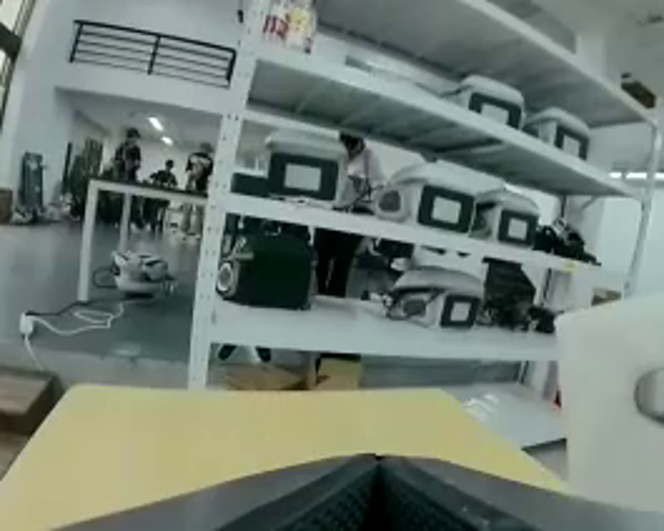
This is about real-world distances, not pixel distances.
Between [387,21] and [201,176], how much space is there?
17.885ft

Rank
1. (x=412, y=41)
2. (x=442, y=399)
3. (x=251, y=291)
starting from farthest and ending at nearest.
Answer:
(x=412, y=41) > (x=251, y=291) > (x=442, y=399)

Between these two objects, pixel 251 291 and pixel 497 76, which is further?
pixel 497 76

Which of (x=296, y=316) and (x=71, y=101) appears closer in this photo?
(x=296, y=316)

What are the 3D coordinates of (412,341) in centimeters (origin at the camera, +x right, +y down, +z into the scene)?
(27.2, 26.2, 125.3)

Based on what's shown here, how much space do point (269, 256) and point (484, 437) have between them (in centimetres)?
93.8

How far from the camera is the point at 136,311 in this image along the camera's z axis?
7.018ft

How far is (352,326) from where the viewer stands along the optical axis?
4.271 ft

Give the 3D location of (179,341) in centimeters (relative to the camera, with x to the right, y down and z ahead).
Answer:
(-79.2, 39.0, 188.3)

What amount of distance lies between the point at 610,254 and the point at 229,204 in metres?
5.576

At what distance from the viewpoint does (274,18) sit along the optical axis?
931mm

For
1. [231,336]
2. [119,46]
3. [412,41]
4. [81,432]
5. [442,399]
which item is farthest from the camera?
[119,46]

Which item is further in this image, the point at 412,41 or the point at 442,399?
the point at 412,41

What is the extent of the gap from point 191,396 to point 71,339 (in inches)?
56.80

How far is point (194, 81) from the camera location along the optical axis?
6207mm

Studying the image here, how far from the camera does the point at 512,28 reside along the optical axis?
112.2cm

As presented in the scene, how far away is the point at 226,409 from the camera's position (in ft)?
1.638

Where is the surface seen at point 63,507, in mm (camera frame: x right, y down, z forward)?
(-243, 210, 267)

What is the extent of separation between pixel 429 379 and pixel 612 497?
202.2 cm

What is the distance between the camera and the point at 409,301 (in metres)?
1.480

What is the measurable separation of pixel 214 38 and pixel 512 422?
23.740 feet

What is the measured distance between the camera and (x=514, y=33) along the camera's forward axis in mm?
1171

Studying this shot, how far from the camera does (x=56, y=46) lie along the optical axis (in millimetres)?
5113
